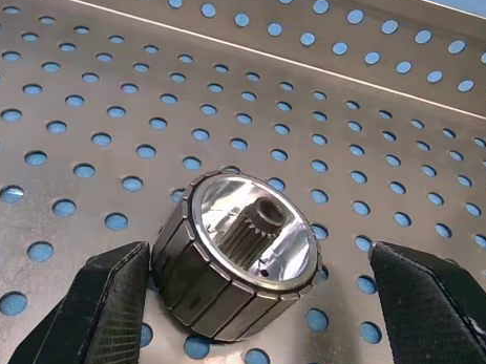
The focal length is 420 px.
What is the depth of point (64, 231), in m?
0.113
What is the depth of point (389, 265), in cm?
9.4
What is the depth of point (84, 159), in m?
0.130
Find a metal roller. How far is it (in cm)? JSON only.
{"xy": [238, 255], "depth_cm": 9.4}
